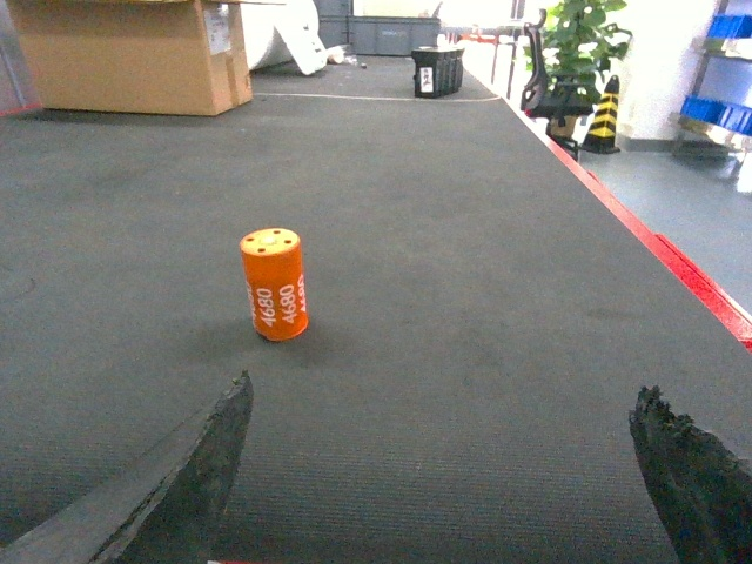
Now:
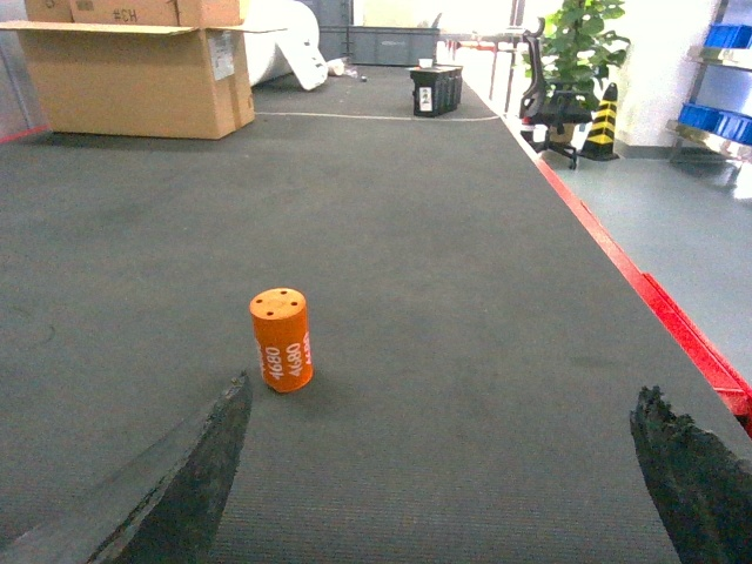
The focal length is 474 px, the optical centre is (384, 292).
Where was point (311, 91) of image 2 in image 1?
[311, 75]
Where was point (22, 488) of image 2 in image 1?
out of view
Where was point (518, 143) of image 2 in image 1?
[522, 121]
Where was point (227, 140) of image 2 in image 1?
[224, 117]
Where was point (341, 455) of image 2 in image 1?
[338, 400]
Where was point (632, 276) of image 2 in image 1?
[645, 237]
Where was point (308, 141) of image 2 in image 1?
[306, 118]
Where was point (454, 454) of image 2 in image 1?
[460, 400]
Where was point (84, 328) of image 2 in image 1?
[66, 281]
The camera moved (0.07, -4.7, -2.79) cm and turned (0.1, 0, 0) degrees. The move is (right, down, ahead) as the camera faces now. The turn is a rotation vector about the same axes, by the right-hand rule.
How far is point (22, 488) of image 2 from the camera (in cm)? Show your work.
In image 1: out of view, so can't triangulate
Depth by eye ≈ 32.9 cm
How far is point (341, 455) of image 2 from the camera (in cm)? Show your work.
In image 1: (338, 400)
Lens distortion: small
Without the rotation = (338, 400) rotated by (-0.1, 0, 0) degrees = (338, 401)
Parallax in y = 401 − 455 = -54 px
Pixels from centre = 401 − 292 = 109 px
Depth = (focal length × move down − pixels from centre × move ahead) ÷ parallax = (474 × (-4.7) − 109 × (-2.79)) ÷ (-54) = (-2227.8 − (-304.11)) ÷ (-54) = -1923.69 ÷ (-54) = 35.6 cm
